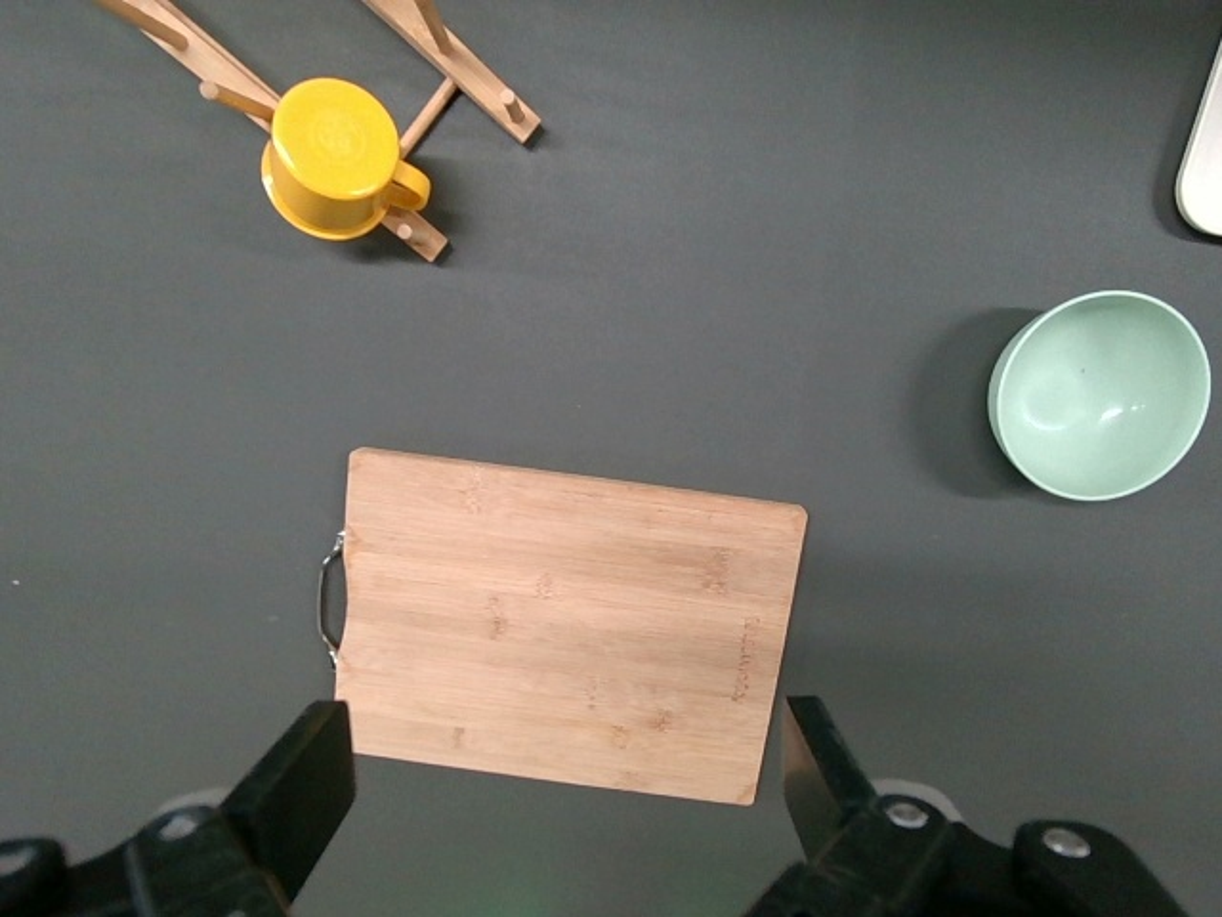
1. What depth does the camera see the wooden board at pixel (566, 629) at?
55.1 centimetres
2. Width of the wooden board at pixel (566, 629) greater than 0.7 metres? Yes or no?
no
